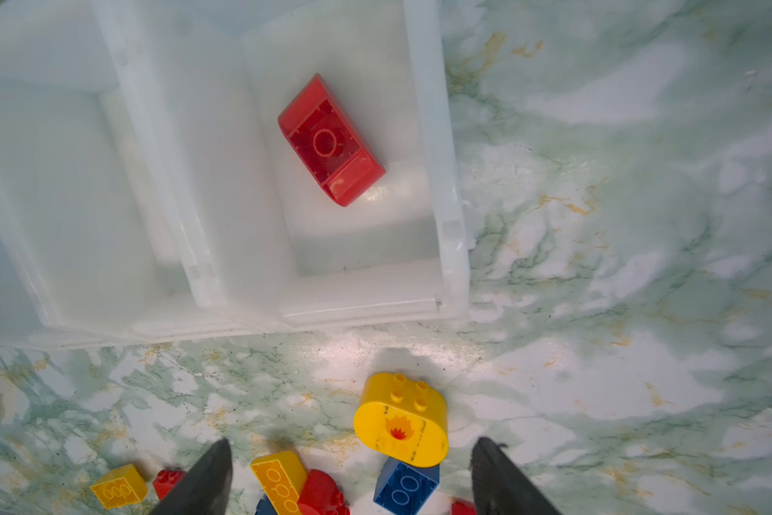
Suppose the blue brick seen at (406,483) stays put and the yellow brick seen at (120,488) is blown away from it. Would the yellow brick seen at (120,488) drift to the right in the photo?
no
Suppose the blue brick seen at (406,483) was accidentally set down in the yellow brick seen at (120,488)'s spot. To return it, should it go right or left in this view?
right
